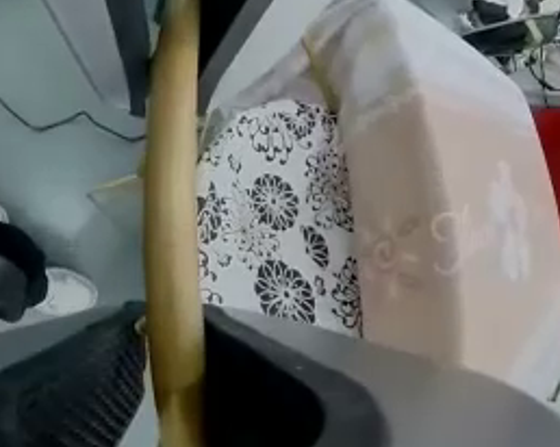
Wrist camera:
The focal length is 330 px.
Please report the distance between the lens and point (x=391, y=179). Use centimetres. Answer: 39.3
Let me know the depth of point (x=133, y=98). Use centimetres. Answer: 9.5
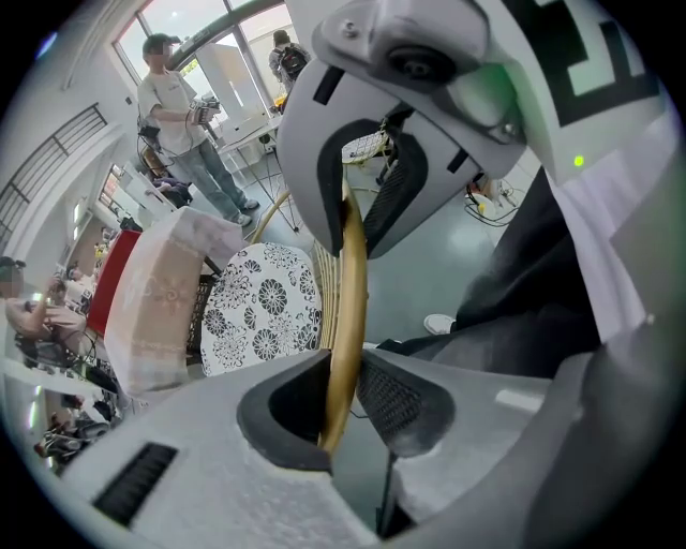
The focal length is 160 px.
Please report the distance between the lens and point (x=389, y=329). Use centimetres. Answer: 76.3
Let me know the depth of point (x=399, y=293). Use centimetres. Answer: 83.7
